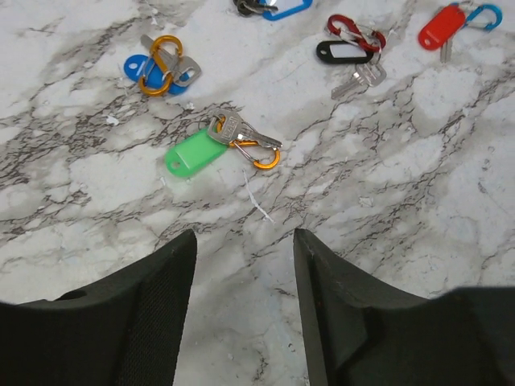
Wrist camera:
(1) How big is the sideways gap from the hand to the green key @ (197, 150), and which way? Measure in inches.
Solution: 1.4 inches left.
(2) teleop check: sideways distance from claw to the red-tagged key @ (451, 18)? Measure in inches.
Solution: 6.8 inches right.
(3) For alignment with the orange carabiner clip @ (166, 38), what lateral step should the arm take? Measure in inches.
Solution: 2.4 inches left.
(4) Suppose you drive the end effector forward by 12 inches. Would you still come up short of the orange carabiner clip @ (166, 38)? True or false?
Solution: False.
